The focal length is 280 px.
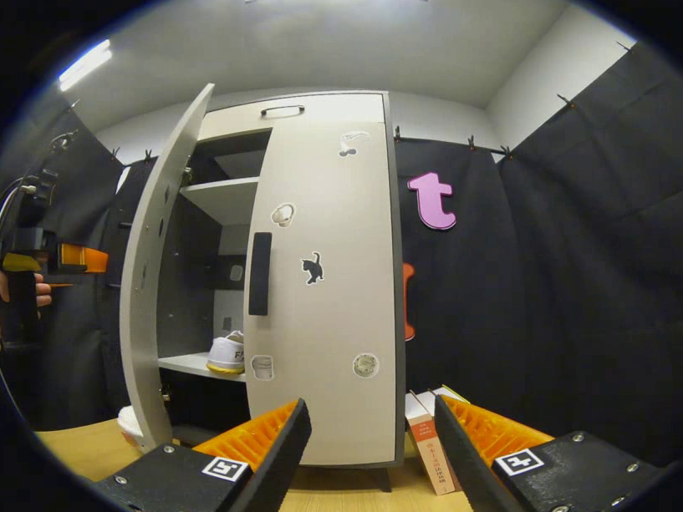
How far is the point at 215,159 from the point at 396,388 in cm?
83.2

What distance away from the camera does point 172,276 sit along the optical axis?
0.574 metres

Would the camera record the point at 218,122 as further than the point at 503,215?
No

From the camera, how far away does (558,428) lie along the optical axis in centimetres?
49.2

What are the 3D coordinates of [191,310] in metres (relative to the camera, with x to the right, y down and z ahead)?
(-0.425, 0.163, 0.655)

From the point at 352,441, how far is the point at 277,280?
0.360 metres

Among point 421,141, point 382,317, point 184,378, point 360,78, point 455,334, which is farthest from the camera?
point 360,78

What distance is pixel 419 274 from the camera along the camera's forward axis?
0.946m

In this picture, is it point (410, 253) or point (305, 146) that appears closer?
point (305, 146)

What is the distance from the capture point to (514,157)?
98.1cm

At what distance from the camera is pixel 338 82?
1.683 m

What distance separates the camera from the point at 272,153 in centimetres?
53.8

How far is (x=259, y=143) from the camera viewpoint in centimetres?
64.7

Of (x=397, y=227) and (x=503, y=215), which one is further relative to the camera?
(x=503, y=215)

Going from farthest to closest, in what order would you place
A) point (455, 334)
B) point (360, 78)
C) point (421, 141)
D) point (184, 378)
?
point (360, 78), point (421, 141), point (455, 334), point (184, 378)

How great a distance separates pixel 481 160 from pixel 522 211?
0.363 meters

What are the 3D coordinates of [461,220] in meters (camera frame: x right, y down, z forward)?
(0.480, -0.167, 0.991)

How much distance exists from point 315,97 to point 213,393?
3.422 ft

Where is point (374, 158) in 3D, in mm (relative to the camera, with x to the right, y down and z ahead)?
(66, -235, 528)

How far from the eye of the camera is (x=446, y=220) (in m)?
0.994

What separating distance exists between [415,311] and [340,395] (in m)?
0.581

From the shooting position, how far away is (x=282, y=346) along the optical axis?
41.9 cm

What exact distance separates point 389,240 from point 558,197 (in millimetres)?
778
